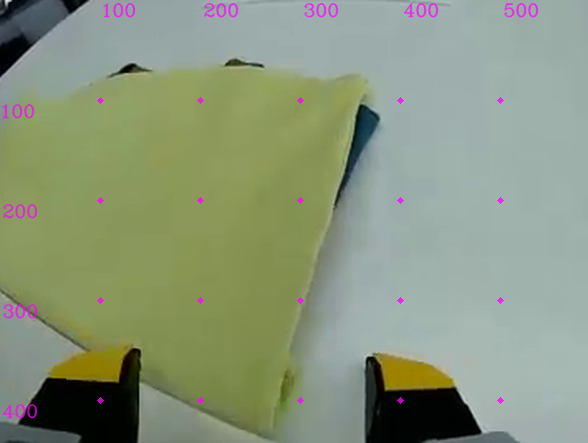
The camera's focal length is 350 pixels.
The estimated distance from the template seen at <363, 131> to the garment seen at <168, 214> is 5 inches.
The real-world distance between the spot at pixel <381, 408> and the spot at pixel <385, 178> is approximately 5 inches.
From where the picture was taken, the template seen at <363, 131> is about 7 inches away.
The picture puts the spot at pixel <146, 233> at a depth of 7 inches.
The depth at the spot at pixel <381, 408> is 3 inches.
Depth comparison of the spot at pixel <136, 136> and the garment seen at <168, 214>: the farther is the spot at pixel <136, 136>.
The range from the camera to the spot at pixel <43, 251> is 7 inches.
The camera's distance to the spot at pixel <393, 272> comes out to 6 inches.
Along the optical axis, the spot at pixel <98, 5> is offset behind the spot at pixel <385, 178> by 14 inches.
